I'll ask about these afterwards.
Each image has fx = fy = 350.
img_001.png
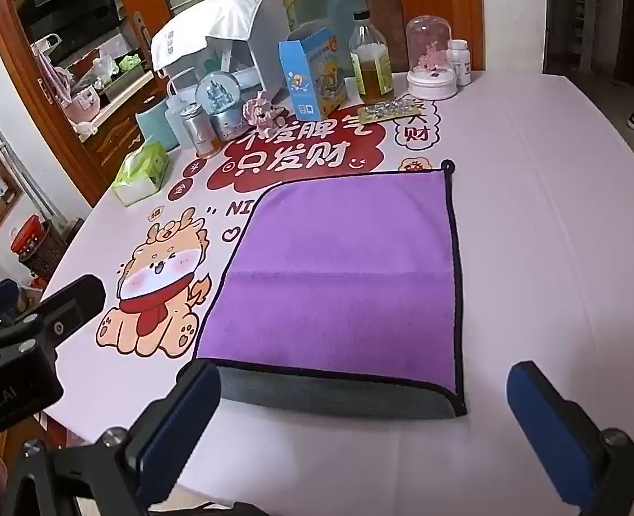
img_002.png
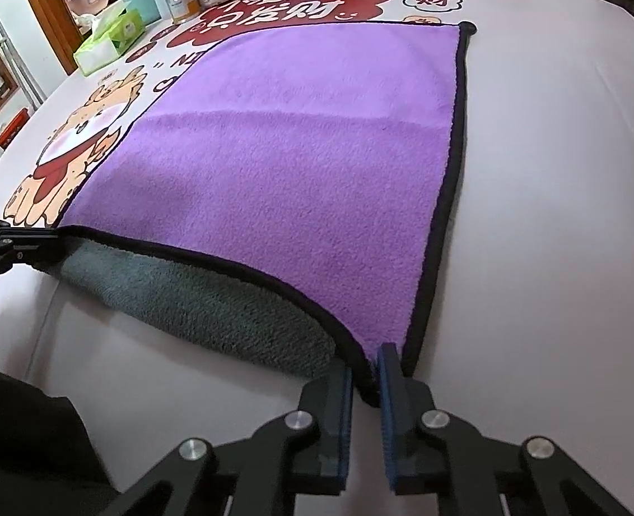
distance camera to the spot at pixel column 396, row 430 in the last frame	7.5 centimetres
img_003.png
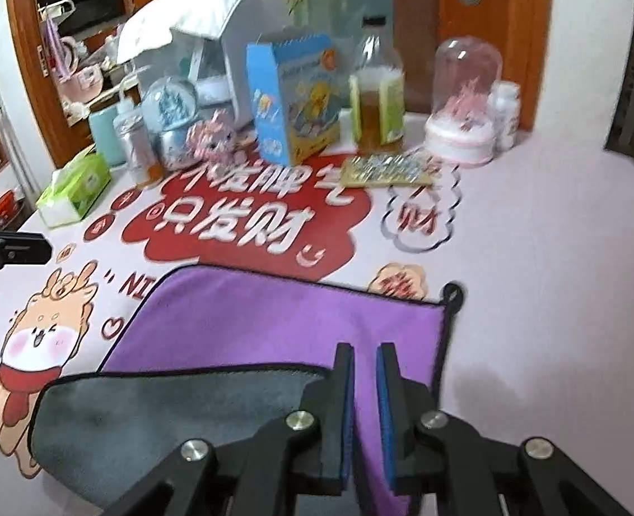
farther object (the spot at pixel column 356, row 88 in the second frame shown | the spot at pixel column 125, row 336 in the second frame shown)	the spot at pixel column 356, row 88 in the second frame shown
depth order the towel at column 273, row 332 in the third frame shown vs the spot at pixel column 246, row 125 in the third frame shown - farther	the spot at pixel column 246, row 125 in the third frame shown
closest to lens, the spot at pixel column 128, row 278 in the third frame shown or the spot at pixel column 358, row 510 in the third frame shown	the spot at pixel column 358, row 510 in the third frame shown
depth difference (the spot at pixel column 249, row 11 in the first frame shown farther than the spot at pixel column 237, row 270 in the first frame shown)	13.3 centimetres
